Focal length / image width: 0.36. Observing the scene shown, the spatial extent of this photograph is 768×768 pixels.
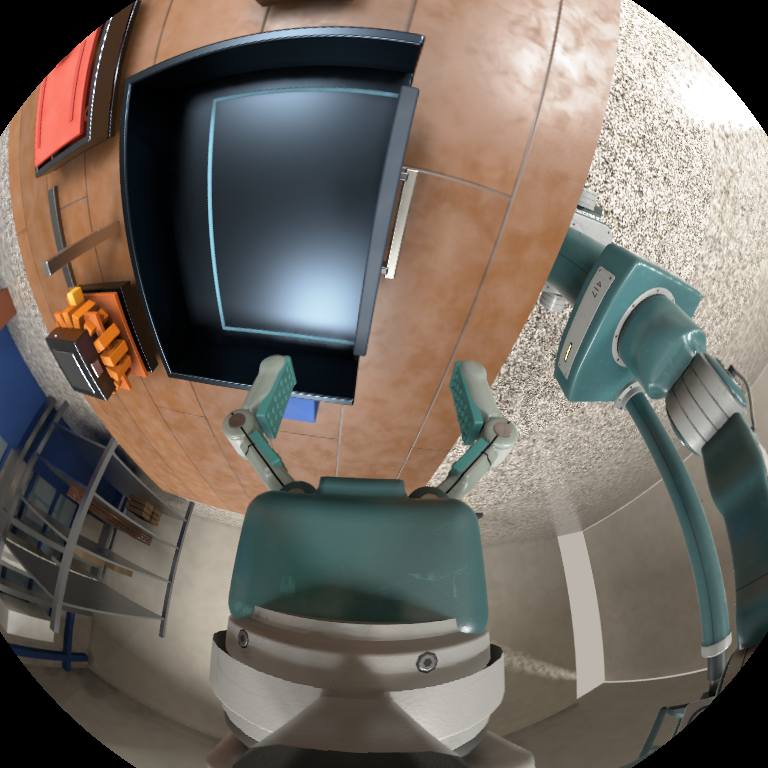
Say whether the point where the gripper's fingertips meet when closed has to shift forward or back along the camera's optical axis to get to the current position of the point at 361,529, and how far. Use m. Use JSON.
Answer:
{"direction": "back", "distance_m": 0.068}

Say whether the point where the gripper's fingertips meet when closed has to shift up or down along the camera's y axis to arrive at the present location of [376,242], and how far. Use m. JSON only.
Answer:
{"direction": "up", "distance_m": 0.083}

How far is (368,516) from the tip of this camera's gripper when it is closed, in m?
0.074

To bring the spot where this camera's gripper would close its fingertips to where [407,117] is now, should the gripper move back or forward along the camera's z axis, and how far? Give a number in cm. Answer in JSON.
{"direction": "back", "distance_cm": 1.8}

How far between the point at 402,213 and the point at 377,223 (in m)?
0.047

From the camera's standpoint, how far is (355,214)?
0.501 ft

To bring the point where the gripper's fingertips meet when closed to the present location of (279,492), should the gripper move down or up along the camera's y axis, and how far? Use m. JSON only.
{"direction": "down", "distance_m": 0.033}

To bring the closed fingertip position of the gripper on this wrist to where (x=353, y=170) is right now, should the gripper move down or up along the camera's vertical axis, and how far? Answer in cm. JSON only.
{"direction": "up", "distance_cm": 12.3}

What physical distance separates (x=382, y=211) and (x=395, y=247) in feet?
0.190

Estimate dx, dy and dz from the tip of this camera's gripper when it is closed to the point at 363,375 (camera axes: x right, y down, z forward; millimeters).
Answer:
(-24, -6, 271)

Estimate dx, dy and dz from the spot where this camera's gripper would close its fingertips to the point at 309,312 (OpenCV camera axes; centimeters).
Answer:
(-5.3, -4.9, 8.4)

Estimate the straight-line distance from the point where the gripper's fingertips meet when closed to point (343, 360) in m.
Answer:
0.120

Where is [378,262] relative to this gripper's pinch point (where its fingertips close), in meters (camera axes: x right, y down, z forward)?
(0.002, -0.073, 0.048)

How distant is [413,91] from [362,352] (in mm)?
192

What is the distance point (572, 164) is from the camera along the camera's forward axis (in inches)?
6.88

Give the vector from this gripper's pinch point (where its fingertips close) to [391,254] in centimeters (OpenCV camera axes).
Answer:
(1.1, -9.8, 8.5)

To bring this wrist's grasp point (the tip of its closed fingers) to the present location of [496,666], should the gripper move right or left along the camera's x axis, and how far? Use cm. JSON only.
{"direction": "right", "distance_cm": 2.6}

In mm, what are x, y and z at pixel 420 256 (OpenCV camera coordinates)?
(39, -136, 270)

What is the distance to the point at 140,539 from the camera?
2424 millimetres

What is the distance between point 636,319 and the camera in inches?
11.05
